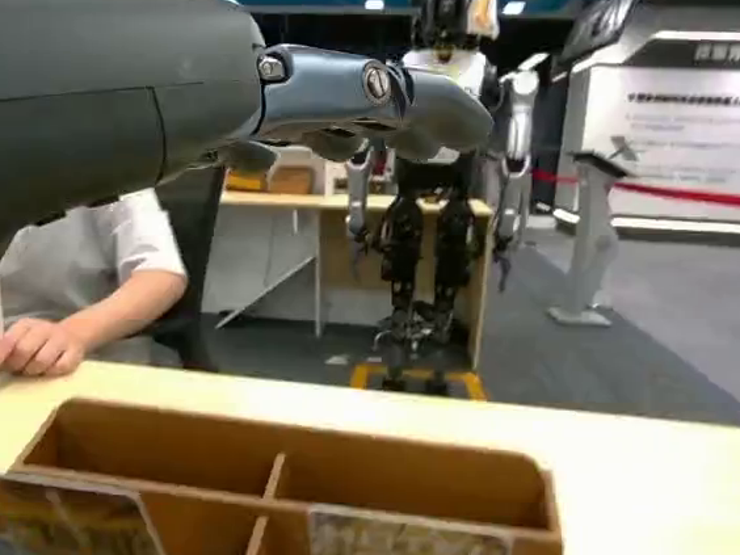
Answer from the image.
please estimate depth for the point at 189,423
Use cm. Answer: 19.2
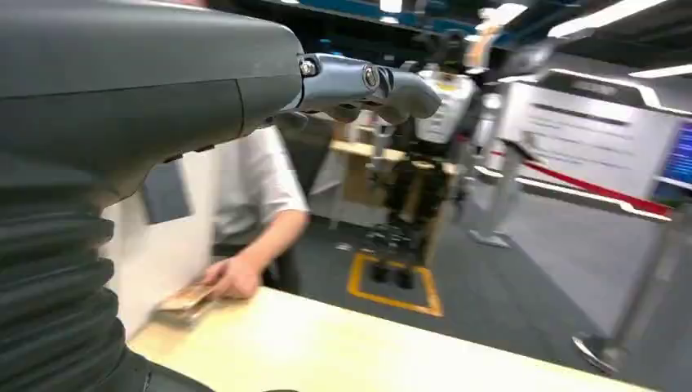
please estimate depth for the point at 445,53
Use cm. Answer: 165.8
